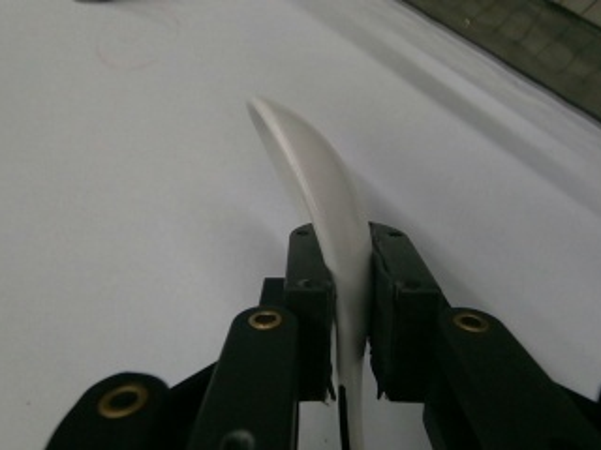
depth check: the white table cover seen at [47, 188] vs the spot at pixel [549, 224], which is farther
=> The white table cover seen at [47, 188] is more distant.
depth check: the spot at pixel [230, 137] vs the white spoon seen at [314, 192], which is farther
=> The spot at pixel [230, 137] is more distant.
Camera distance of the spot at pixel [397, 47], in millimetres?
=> Depth: 169 mm.
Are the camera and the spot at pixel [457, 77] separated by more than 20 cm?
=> No.
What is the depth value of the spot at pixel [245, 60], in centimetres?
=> I'd estimate 17.6 cm.
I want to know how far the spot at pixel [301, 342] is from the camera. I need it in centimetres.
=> Estimated at 7.5 cm.
